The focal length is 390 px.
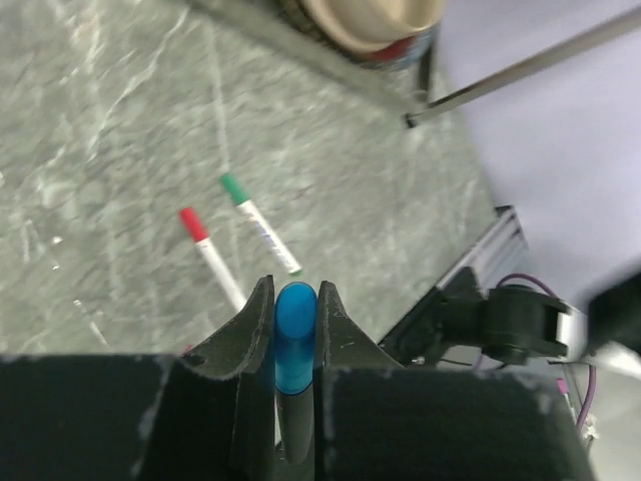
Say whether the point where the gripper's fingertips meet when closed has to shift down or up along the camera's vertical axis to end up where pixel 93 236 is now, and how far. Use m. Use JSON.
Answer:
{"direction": "up", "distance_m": 0.022}

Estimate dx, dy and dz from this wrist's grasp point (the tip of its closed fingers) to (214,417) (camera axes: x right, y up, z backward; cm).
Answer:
(-0.6, -0.2, 10.5)

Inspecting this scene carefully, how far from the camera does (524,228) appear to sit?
71.5 centimetres

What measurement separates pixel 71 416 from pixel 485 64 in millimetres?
730

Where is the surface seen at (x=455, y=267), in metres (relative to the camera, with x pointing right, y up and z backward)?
(0.203, -0.036, -0.583)

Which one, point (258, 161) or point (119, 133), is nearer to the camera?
point (119, 133)

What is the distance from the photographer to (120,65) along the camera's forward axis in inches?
12.54

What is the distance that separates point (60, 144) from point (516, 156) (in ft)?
2.141

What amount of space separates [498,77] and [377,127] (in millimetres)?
149

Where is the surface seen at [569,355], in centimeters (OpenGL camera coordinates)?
(27.6, -12.3, -42.7)

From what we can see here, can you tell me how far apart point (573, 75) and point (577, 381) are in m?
0.613

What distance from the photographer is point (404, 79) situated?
1.658 feet

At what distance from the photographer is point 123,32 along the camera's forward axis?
32.2 cm

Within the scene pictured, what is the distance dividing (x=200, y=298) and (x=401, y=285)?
0.266 m

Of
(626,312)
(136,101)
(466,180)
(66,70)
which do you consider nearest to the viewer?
(66,70)

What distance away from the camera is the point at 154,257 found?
0.322m

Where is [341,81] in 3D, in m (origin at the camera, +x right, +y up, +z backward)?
(0.026, 0.195, -0.472)

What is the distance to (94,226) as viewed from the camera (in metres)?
0.296

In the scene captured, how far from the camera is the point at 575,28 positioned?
53.1cm

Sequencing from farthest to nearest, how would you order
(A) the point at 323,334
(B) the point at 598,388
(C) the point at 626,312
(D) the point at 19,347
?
1. (B) the point at 598,388
2. (C) the point at 626,312
3. (D) the point at 19,347
4. (A) the point at 323,334

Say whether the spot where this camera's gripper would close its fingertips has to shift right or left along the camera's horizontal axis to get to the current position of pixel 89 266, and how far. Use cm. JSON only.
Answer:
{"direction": "left", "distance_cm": 16.6}

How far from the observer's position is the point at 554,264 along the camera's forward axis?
70.7 cm

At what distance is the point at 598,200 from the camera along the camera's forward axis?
2.004 ft

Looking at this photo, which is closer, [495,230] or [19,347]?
[19,347]

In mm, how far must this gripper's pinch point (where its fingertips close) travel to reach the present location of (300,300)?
31

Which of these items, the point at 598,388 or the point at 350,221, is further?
the point at 598,388

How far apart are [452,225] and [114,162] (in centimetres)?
46.1
